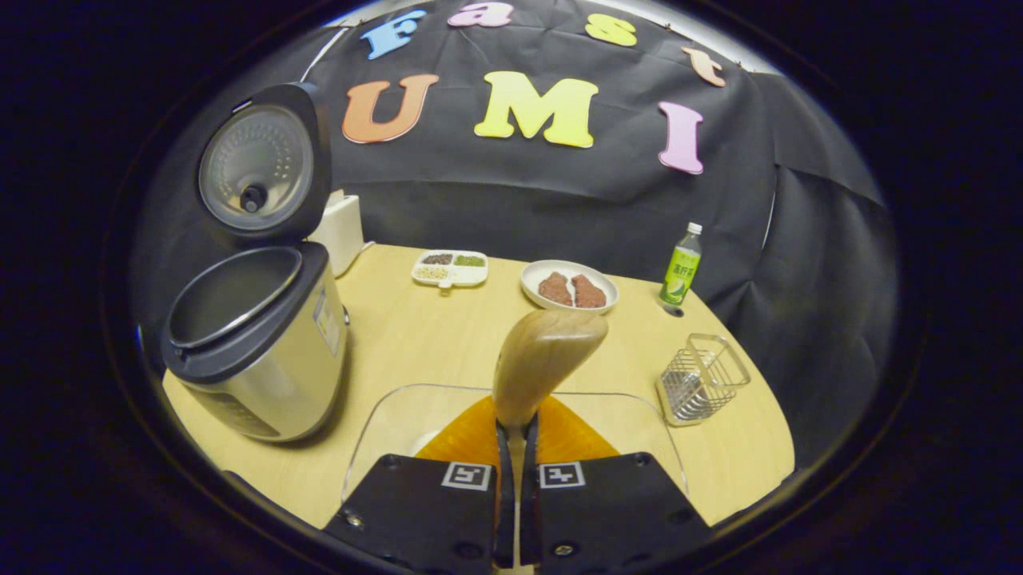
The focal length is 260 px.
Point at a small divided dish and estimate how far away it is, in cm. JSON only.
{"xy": [445, 268], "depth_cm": 54.2}
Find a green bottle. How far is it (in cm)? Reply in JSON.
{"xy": [683, 264], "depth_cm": 44.4}
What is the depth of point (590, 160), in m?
0.62
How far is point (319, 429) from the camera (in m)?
0.18
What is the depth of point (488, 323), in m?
0.41
